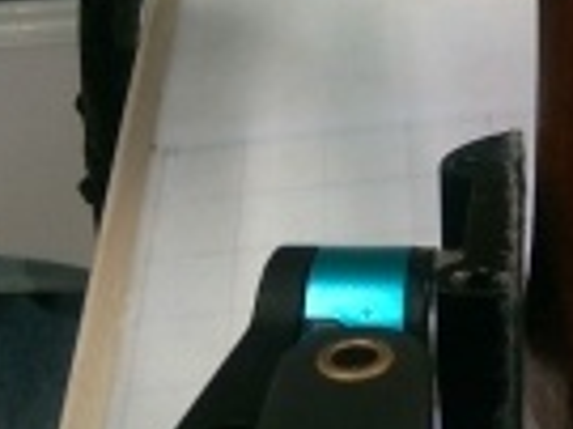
- the point at (210,210) vs the point at (27,108) farther: point at (27,108)
- est. distance the point at (70,31) to the point at (456,299) (meters): 1.403
- the point at (481,371) range from camera (meters): 0.074
- distance camera to the point at (494,273) (meters): 0.073
- depth reading for the point at (443,87) (meters): 0.278
